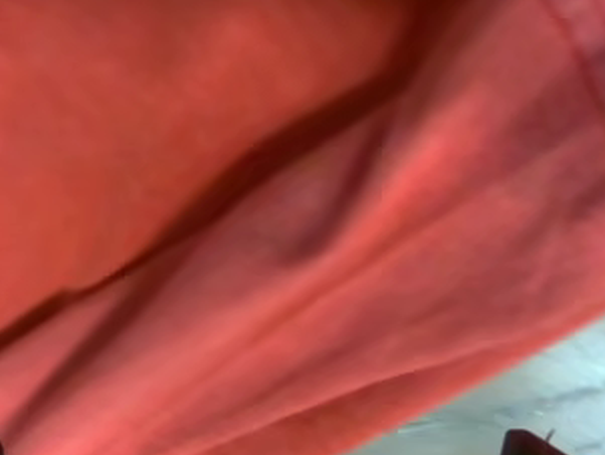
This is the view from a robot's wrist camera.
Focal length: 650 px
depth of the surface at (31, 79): 16 cm.
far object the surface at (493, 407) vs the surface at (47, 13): The surface at (493, 407).
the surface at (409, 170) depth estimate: 14 cm.
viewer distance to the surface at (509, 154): 14 cm.
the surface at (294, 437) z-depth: 18 cm.
